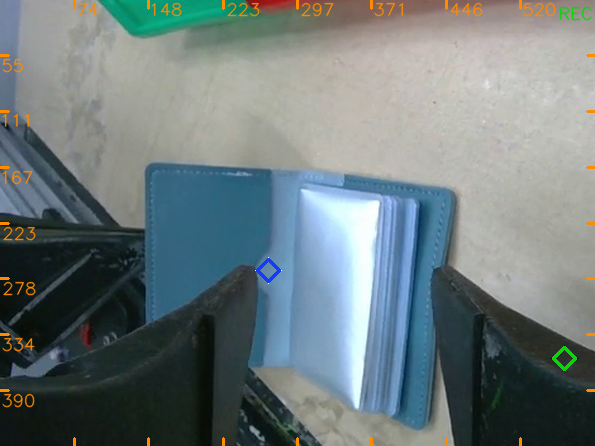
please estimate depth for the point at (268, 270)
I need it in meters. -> 0.254
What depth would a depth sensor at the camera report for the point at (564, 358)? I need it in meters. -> 0.075
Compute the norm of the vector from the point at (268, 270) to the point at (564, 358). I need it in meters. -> 0.187
